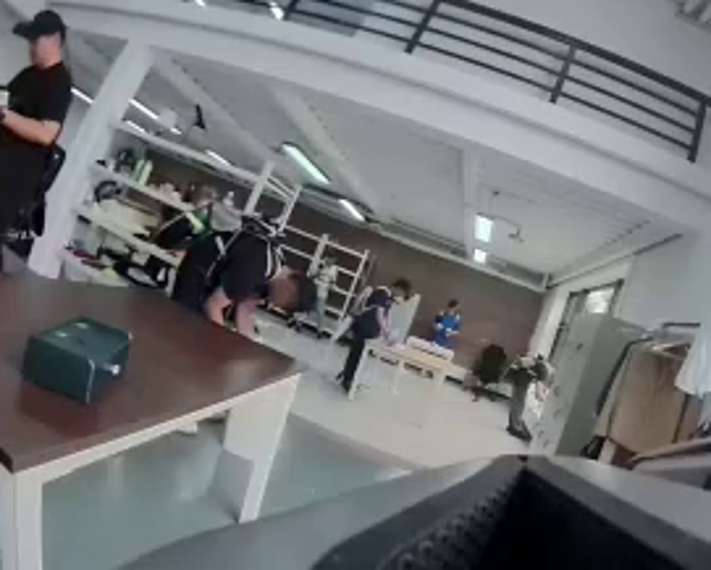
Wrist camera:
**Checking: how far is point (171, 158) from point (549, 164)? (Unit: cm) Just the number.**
549.0

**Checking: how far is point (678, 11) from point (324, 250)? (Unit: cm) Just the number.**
544.7

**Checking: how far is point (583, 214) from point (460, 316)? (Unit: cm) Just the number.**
233.6

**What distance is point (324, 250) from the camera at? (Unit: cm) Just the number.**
609.5

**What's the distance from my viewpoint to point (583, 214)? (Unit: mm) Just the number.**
3704

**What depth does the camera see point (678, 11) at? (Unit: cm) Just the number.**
242.7

